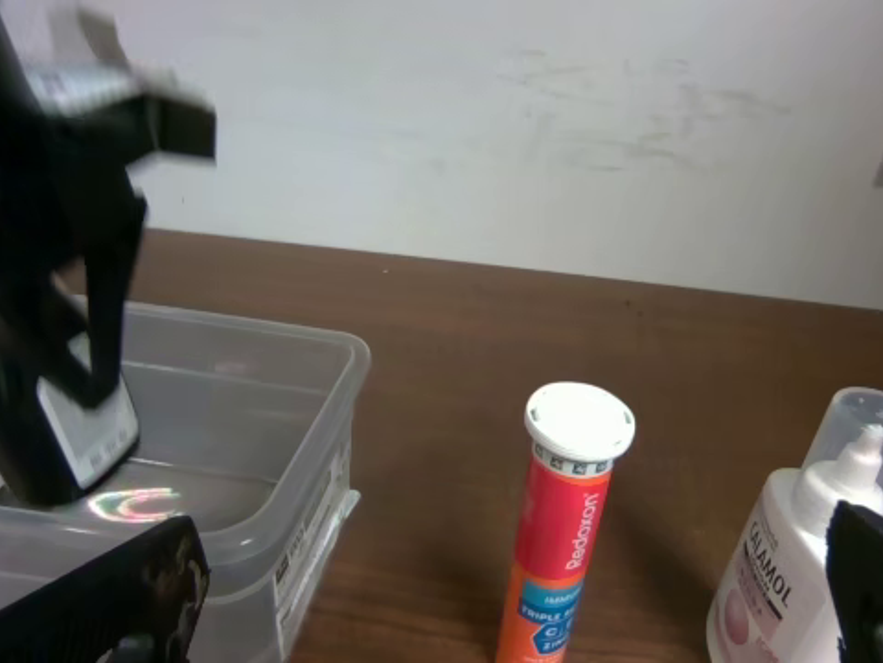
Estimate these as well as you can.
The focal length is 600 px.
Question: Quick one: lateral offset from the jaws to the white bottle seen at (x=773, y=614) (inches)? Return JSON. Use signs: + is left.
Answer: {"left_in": -4.1}

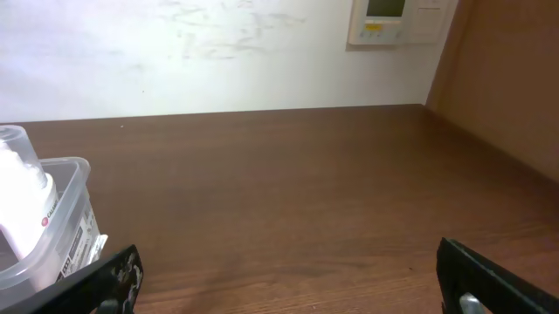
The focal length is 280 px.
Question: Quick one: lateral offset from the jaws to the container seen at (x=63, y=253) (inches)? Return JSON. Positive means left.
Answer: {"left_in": 6.1}

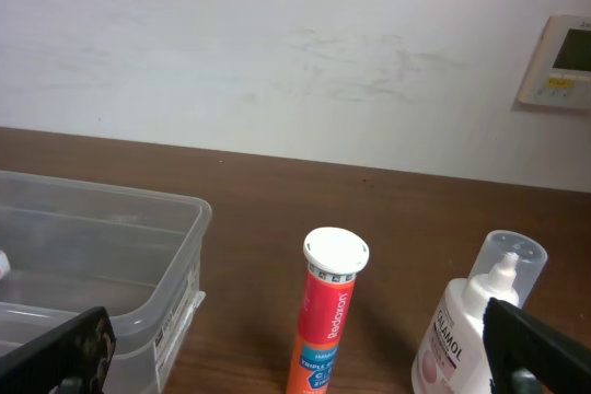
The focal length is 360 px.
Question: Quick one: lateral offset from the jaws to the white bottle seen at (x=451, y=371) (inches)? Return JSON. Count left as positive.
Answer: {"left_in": -4.1}

